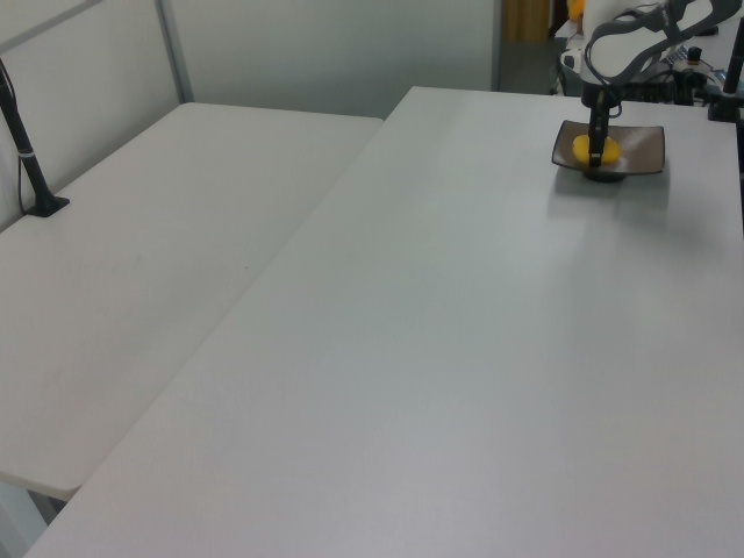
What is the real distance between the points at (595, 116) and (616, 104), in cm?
4.3
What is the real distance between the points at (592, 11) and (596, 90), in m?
0.147
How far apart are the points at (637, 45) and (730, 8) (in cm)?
14.2
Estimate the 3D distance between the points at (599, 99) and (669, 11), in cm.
27.7
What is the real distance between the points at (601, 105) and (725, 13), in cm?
33.4
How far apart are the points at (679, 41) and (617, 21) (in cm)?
12.3
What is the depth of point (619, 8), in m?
1.199
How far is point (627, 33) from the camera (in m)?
1.108
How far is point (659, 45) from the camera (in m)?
1.082
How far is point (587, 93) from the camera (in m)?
1.327
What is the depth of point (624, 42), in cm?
111.4
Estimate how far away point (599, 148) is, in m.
1.363
